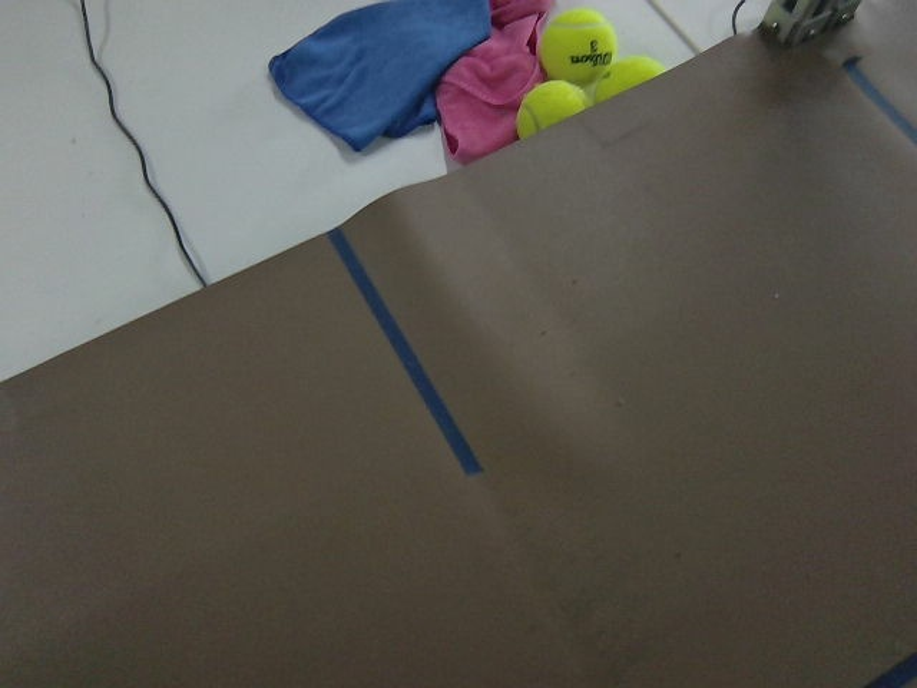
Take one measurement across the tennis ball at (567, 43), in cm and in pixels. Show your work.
Real size ≈ 6.5 cm
Opposite edges: (542, 38), (613, 53)
Size in the image = √((613 - 542)² + (53 - 38)²) = 73 px
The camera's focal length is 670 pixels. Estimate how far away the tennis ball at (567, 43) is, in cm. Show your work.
Distance from the camera = focal length · real size / size in the image = 670 · 6.5 / 73 = 59.7 cm
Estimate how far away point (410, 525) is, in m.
0.39
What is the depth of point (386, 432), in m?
0.40
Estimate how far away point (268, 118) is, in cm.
62.3
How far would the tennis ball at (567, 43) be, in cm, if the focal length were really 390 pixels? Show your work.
Distance from the camera = focal length · real size / size in the image = 390 · 6.5 / 73 = 34.7 cm
